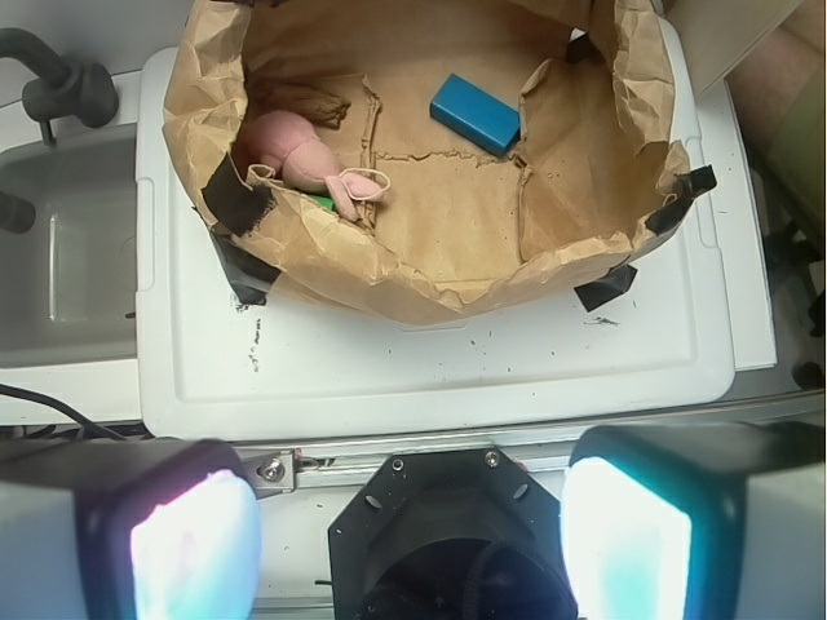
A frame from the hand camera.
1. How far apart are the bag at (389, 265) and the blue block at (477, 113) in real space, point to point, in metres? Return JSON.
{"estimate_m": 0.176}
2. Does a 0.057 m opening suffice to grasp the blue block at (477, 113) across its width? Return JSON.
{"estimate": true}
3. Tell me the actual length of the blue block at (477, 113). Use metres. Return JSON.
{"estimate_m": 0.064}
4. Checking: how far is the bag at (389, 265) from my camera right now, in metres? Return JSON.
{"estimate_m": 0.169}
5. Could you figure out which of the blue block at (477, 113) and the sink at (65, 258) is farther away? Return JSON.
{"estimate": "sink"}
